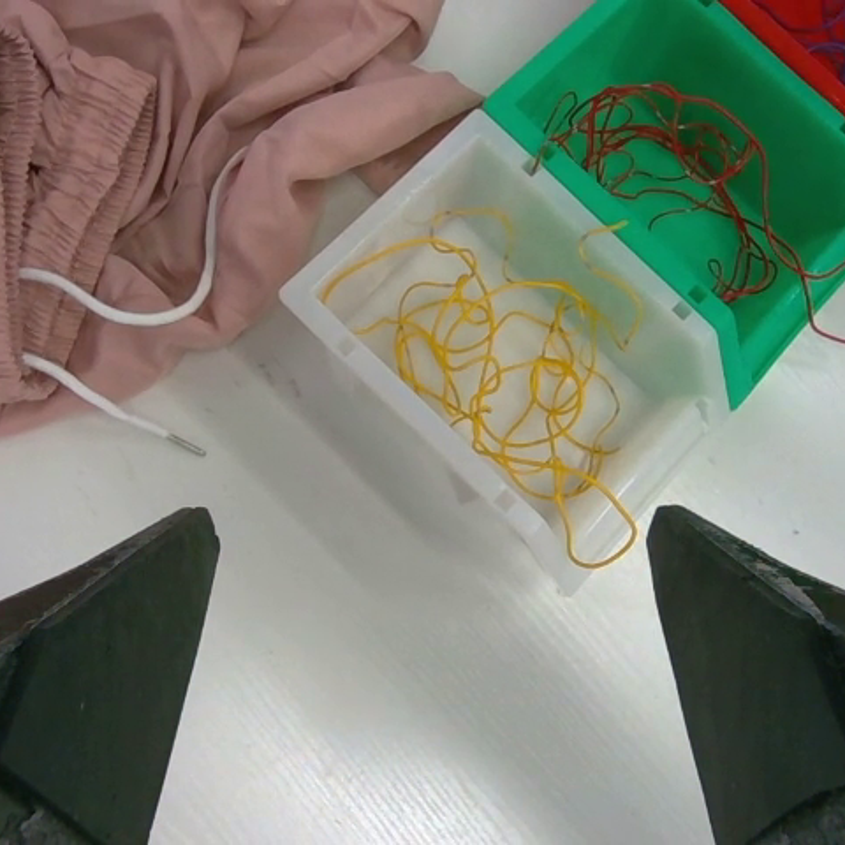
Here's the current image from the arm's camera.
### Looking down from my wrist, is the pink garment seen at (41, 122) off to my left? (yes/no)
Yes

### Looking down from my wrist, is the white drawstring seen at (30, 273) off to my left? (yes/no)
Yes

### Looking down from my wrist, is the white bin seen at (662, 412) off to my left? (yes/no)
No

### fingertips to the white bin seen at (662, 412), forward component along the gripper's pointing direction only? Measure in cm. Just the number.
15.2

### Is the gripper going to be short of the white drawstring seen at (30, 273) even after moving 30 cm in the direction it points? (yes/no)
No

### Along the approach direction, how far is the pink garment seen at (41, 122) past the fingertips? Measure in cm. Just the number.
23.0

